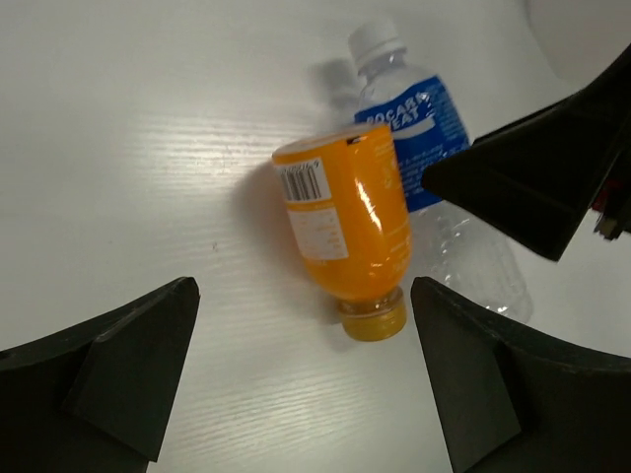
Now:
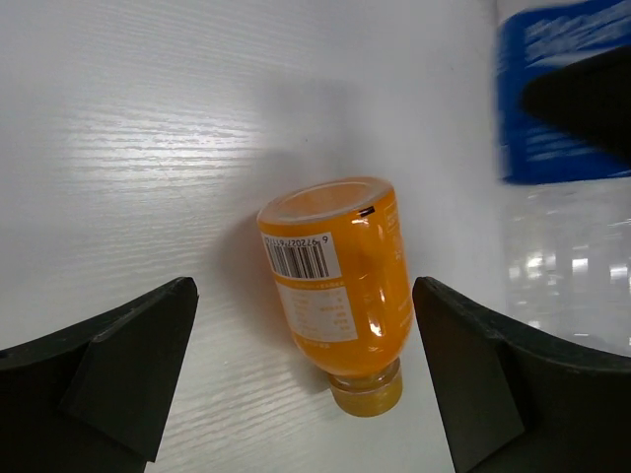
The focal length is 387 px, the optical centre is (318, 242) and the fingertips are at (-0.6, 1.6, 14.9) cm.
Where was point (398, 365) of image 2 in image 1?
[401, 294]
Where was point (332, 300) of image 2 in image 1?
[325, 220]
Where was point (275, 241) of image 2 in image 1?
[280, 170]
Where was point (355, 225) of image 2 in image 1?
[342, 151]
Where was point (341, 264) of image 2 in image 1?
[330, 186]
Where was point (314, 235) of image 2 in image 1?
[307, 160]
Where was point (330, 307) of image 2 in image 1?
[324, 227]
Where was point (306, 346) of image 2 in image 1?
[310, 267]
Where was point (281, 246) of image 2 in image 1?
[284, 173]
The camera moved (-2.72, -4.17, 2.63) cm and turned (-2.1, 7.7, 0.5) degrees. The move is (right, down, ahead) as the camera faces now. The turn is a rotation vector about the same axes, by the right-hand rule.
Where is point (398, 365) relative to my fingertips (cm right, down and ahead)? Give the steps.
Match in image 1: (401, 294)
Lens distortion: small
Without the rotation = (401, 294) rotated by (2.1, -7.7, -0.5) degrees = (348, 278)
Parallax in y = 278 - 365 = -87 px
Pixels from centre = 278 - 242 = 36 px
Depth = (focal length * move down - pixels from centre * move ahead) / parallax = (387 * (-4.17) - 36 * 2.63) / (-87) = (-1613.79 - 94.68) / (-87) = -1708.47 / (-87) = 19.6 cm
Right of the camera = (x - centre x) * depth / focal length = (398 - 318) * 19.6 / 387 = 4.1 cm
Down from the camera = (y - centre y) * depth / focal length = (365 - 242) * 19.6 / 387 = 6.2 cm
Offset = (right, down, depth) - fingertips = (4.1, 6.2, 19.6) - (-0.6, 1.6, 14.9) = (4.7, 4.6, 4.7) cm
Is that point where the fingertips would close? no
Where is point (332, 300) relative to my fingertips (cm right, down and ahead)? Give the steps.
Match in image 1: (325, 220)
Lens distortion: small
Without the rotation = (325, 220) rotated by (2.1, -7.7, -0.5) degrees = (272, 206)
Parallax in y = 206 - 300 = -94 px
Pixels from centre = 206 - 242 = -36 px
Depth = (focal length * move down - pixels from centre * move ahead) / parallax = (387 * (-4.17) - (-36) * 2.63) / (-94) = (-1613.79 - (-94.68)) / (-94) = -1519.11 / (-94) = 16.2 cm
Right of the camera = (x - centre x) * depth / focal length = (332 - 318) * 16.2 / 387 = 0.6 cm
Down from the camera = (y - centre y) * depth / focal length = (300 - 242) * 16.2 / 387 = 2.4 cm
Offset = (right, down, depth) - fingertips = (0.6, 2.4, 16.2) - (-0.6, 1.6, 14.9) = (1.2, 0.8, 1.3) cm
Is that point where the fingertips would close? maybe
